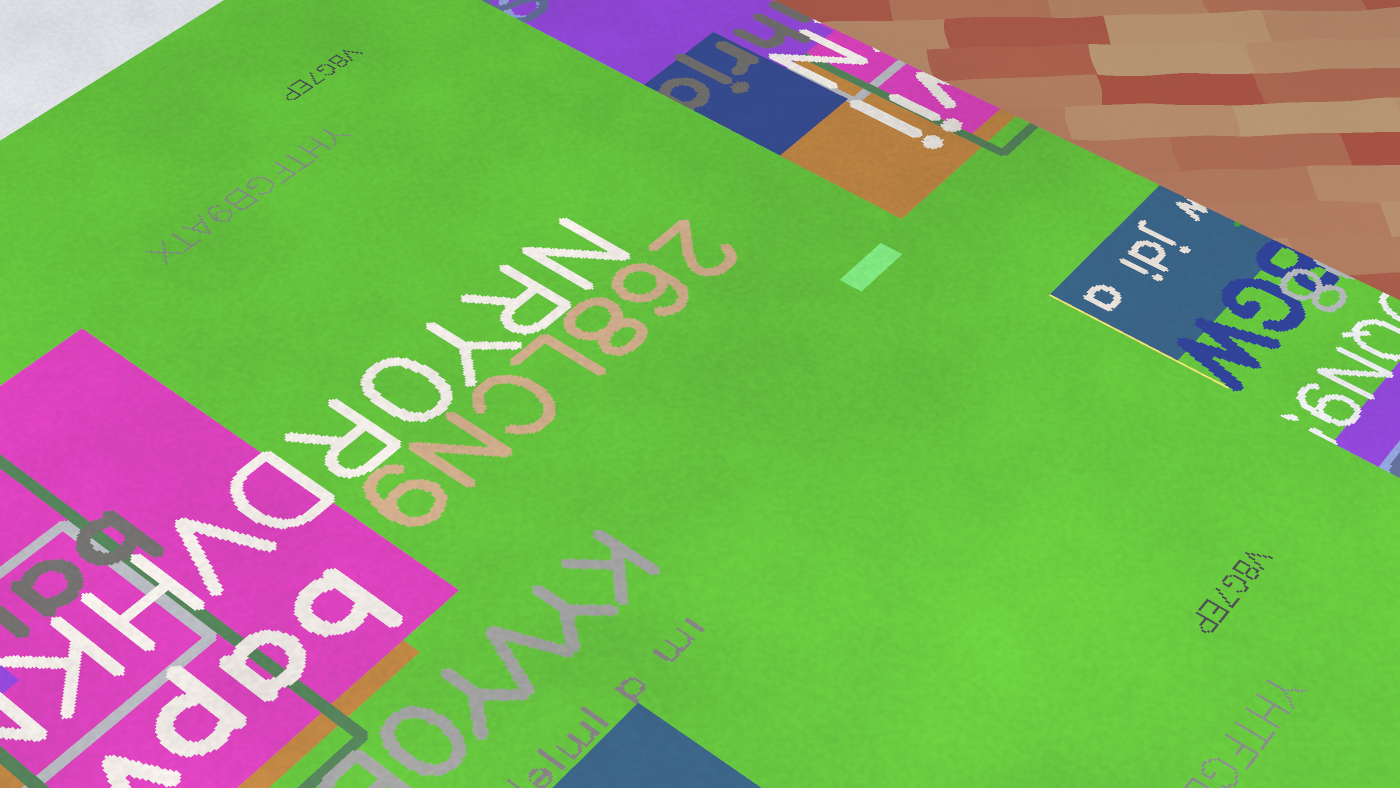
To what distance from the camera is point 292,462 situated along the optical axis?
0.870 ft

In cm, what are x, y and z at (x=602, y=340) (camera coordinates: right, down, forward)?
(-1.3, -0.7, 27.9)

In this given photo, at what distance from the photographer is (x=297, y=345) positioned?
279mm

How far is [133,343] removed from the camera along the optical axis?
28.0 cm

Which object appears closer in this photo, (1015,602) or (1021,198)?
(1015,602)

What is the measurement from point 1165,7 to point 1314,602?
0.156 metres

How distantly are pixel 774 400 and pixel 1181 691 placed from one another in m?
0.064

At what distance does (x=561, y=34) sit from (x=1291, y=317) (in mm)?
118

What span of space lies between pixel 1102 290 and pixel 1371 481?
1.76 inches

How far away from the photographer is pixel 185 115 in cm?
31.2

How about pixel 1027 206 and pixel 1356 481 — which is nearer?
pixel 1356 481

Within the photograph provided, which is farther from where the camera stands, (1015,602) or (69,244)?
(69,244)

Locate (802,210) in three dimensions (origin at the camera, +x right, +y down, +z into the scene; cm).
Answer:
(1.4, -2.6, 29.6)

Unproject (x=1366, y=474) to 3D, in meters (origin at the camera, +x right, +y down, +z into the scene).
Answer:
(0.083, 0.010, 0.262)

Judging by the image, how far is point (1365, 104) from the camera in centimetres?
35.4

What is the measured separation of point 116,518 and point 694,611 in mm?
73

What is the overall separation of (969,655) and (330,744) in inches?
2.90

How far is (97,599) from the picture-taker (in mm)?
251

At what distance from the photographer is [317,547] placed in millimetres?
256

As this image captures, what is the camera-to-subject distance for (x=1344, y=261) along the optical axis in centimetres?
32.8

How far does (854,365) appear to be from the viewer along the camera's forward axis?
0.904 feet
